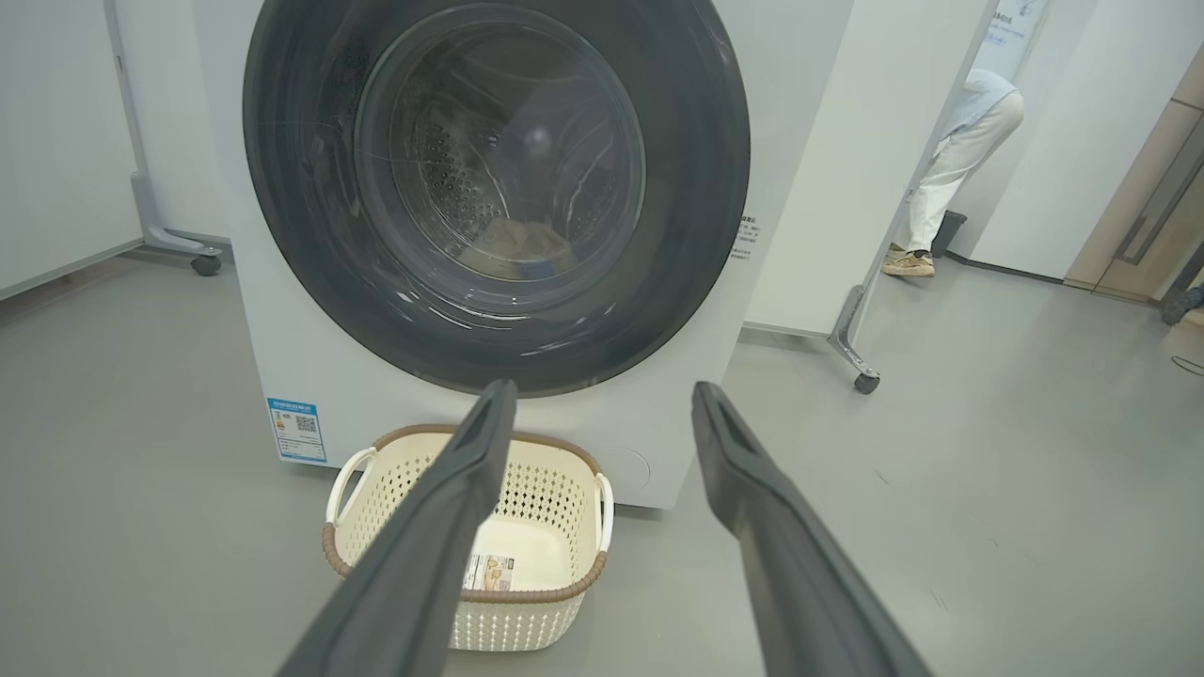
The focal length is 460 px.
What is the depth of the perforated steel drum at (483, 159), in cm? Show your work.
Actual span ≈ 27.9 cm
Edges: (362, 173), (641, 141)
Span in the image = sqrt((641 - 362)^2 + (173 - 141)^2) = 281 px
Depth = focal length * actual span / span in the image = 460 * 27.9 / 281 = 45.7 cm
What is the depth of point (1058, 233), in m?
2.96
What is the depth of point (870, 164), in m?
1.06
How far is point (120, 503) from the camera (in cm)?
54.5
